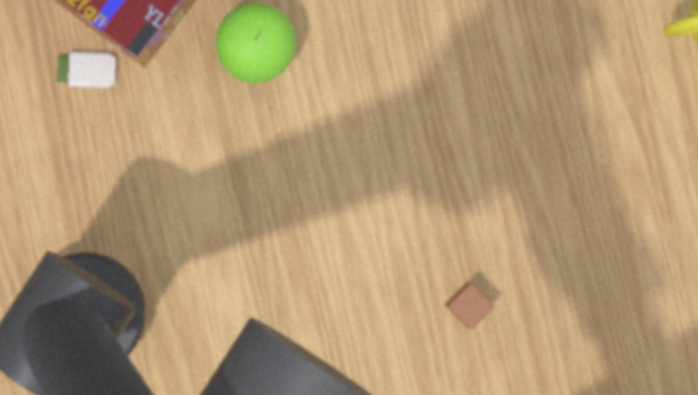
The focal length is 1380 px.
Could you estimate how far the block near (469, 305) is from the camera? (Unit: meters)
1.108m
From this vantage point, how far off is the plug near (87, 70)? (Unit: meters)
1.104m
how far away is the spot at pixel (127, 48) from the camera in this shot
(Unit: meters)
1.031m
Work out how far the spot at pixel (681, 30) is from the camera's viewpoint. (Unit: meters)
1.083m
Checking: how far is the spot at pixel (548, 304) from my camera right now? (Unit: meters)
1.140m
